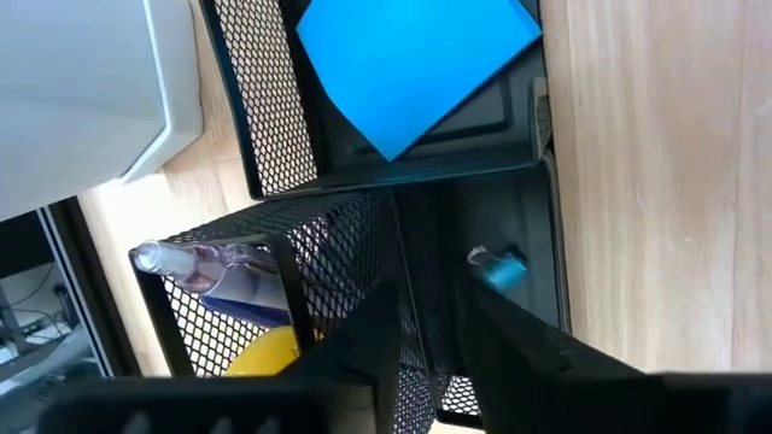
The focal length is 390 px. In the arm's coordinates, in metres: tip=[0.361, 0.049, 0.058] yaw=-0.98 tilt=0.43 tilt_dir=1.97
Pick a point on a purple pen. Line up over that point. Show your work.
Purple pen: at (211, 268)
Where the gripper would land: (475, 229)
Offset right in the image ≈ -0.031 m
Offset up in the image ≈ 0.017 m, ignoring height (the point only appears below the landing spot because of the viewpoint)
Image right, in the arm's axes = (cos(yaw), sin(yaw)) = (cos(-0.98), sin(-0.98)) = (0.557, -0.830)
Image up, in the arm's axes = (-sin(yaw), cos(yaw)) = (0.830, 0.557)
Move = offset right × image right + offset up × image up = -0.031 × (0.557, -0.830) + 0.017 × (0.830, 0.557) = (-0.003, 0.035) m
New position = tip + move = (0.361, 0.049) + (-0.003, 0.035) = (0.358, 0.084) m
Distance to move = √((-0.003)² + 0.035²) = 0.035 m
Already lined up (within 0.02 m)? 0.035 ≥ 0.02, so no
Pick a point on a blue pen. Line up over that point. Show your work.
Blue pen: at (497, 268)
Where the gripper would land: (475, 229)
Offset right in the image ≈ 0.010 m
Offset up in the image ≈ -0.016 m
Image right, in the arm's axes = (cos(yaw), sin(yaw)) = (cos(-0.98), sin(-0.98)) = (0.557, -0.830)
Image up, in the arm's axes = (-sin(yaw), cos(yaw)) = (0.830, 0.557)
Move = offset right × image right + offset up × image up = 0.010 × (0.557, -0.830) + (-0.016) × (0.830, 0.557) = (-0.008, -0.017) m
New position = tip + move = (0.361, 0.049) + (-0.008, -0.017) = (0.353, 0.032) m
Distance to move = √((-0.008)² + (-0.017)²) = 0.019 m
Already lined up (within 0.02 m)? 0.019 < 0.02, so yes
